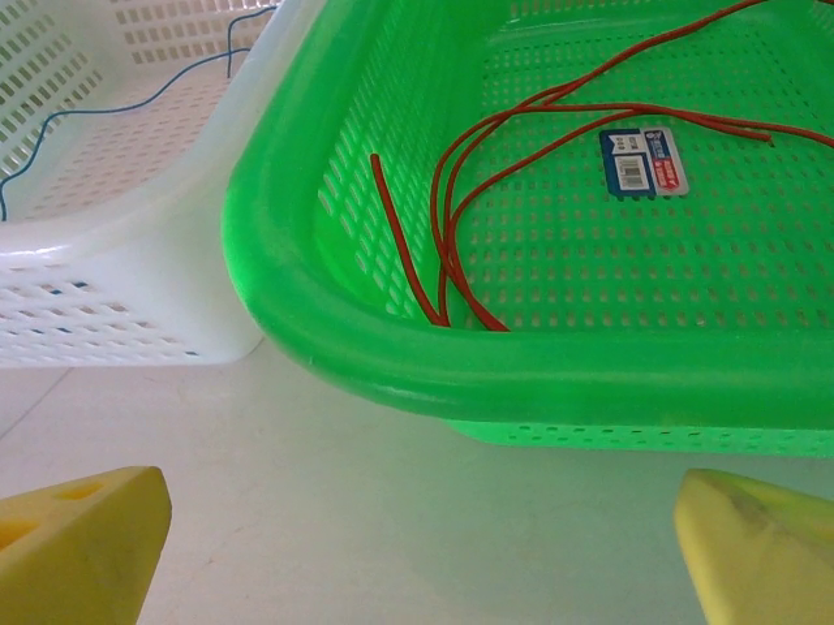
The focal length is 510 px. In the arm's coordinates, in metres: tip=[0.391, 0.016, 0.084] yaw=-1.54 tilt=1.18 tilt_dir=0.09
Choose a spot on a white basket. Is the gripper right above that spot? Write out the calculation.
White basket: pixel (114, 279)
Where the gripper would land: (454, 588)
Offset right in the image ≈ -0.080 m
Offset up in the image ≈ 0.056 m
Image right, in the arm's axes = (cos(yaw), sin(yaw)) = (cos(-1.54), sin(-1.54)) = (0.031, -1.000)
Image up, in the arm's axes = (-sin(yaw), cos(yaw)) = (1.000, 0.031)
Move = offset right · image right + offset up · image up = -0.080 · (0.031, -1.000) + 0.056 · (1.000, 0.031) = (0.054, 0.082) m
New position = tip + move = (0.391, 0.016) + (0.054, 0.082) = (0.445, 0.098) m
Length of the move = √(0.054² + 0.082²) = 0.098 m
Lined up (within 0.02 m)? 0.098 ≥ 0.02, so no
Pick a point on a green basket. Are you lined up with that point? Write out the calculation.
Green basket: pixel (386, 78)
Where the gripper would land: (454, 588)
Offset right in the image ≈ -0.015 m
Offset up in the image ≈ 0.166 m
Image right, in the arm's axes = (cos(yaw), sin(yaw)) = (cos(-1.54), sin(-1.54)) = (0.031, -1.000)
Image up, in the arm's axes = (-sin(yaw), cos(yaw)) = (1.000, 0.031)
Move = offset right · image right + offset up · image up = -0.015 · (0.031, -1.000) + 0.166 · (1.000, 0.031) = (0.166, 0.020) m
New position = tip + move = (0.391, 0.016) + (0.166, 0.020) = (0.557, 0.036) m
Length of the move = √(0.166² + 0.020²) = 0.167 m
Lined up (within 0.02 m)? 0.167 ≥ 0.02, so no
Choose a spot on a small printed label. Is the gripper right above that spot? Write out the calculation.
Small printed label: pixel (641, 159)
Where the gripper would land: (454, 588)
Offset right in the image ≈ 0.098 m
Offset up in the image ≈ 0.182 m
Image right, in the arm's axes = (cos(yaw), sin(yaw)) = (cos(-1.54), sin(-1.54)) = (0.031, -1.000)
Image up, in the arm's axes = (-sin(yaw), cos(yaw)) = (1.000, 0.031)
Move = offset right · image right + offset up · image up = 0.098 · (0.031, -1.000) + 0.182 · (1.000, 0.031) = (0.185, -0.092) m
New position = tip + move = (0.391, 0.016) + (0.185, -0.092) = (0.576, -0.076) m
Length of the move = √(0.185² + (-0.092)²) = 0.207 m
Lined up (within 0.02 m)? 0.207 ≥ 0.02, so no
